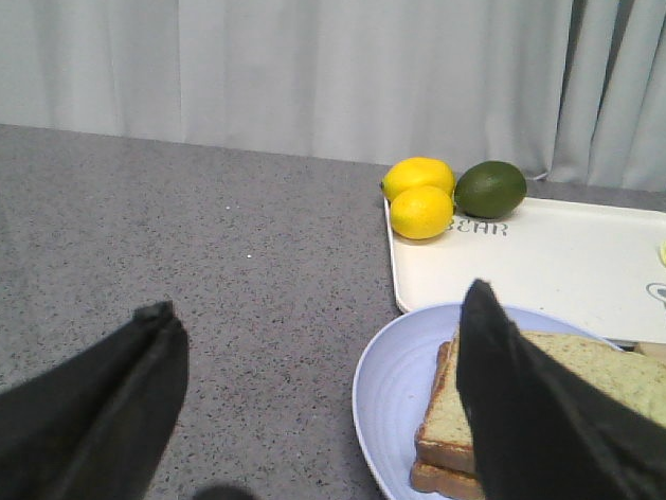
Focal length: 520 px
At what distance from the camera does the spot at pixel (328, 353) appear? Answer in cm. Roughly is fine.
about 40 cm
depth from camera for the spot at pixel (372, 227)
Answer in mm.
about 582 mm
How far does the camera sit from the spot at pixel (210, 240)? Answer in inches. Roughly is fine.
about 21 in
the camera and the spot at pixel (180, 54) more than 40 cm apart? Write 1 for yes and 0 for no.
1
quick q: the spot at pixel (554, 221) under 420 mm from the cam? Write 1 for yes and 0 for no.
0
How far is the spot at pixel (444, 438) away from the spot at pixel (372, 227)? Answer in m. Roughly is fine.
about 0.31 m
